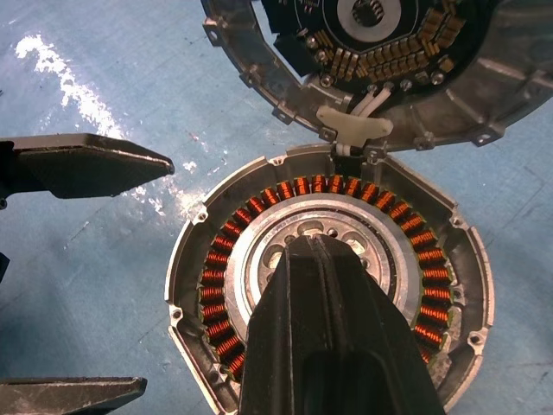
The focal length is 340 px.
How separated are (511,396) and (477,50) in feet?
0.348

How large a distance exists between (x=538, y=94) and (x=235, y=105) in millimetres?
148

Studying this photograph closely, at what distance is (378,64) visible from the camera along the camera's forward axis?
0.315 ft

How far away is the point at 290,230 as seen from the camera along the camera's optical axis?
11.5 centimetres

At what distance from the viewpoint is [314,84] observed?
10.9 centimetres

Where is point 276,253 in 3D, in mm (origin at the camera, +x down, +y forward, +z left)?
(16, 117, -2)

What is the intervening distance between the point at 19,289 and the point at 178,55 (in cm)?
16.8

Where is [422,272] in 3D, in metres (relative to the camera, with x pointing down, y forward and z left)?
(0.021, 0.107, -0.048)

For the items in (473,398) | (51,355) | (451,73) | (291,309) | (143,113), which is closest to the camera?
(291,309)

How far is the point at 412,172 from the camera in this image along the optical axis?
11.7cm

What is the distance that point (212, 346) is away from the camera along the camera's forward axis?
11.2cm

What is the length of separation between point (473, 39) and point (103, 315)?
0.536 feet

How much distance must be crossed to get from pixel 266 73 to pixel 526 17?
0.069 meters

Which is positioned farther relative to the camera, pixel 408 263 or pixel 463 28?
pixel 408 263

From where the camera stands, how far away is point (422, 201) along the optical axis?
11.4cm

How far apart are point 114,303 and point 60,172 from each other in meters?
0.062

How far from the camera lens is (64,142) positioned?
117mm

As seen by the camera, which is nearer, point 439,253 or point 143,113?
point 439,253

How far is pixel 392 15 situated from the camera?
8.4cm

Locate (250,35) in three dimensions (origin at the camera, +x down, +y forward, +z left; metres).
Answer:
(-0.051, 0.101, 0.007)

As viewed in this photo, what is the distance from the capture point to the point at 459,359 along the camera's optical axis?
0.318 ft

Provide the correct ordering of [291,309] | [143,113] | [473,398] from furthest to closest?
[143,113]
[473,398]
[291,309]

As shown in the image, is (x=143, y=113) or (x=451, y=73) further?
(x=143, y=113)
